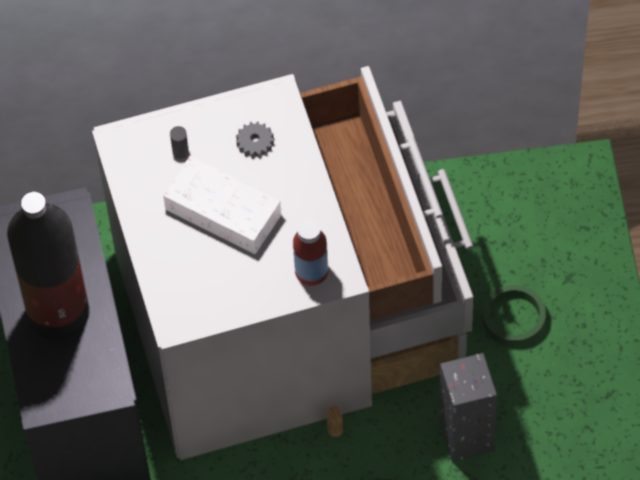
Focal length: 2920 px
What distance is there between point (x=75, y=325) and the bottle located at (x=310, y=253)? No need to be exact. About 0.4 m
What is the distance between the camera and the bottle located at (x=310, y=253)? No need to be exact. About 3.9 m
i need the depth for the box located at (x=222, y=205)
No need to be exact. About 4.0 m
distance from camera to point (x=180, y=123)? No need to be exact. About 4.2 m
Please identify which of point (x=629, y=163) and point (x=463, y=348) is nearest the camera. Point (x=463, y=348)
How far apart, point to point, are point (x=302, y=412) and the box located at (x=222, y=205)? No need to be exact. About 0.4 m
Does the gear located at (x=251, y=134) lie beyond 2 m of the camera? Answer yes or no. Yes
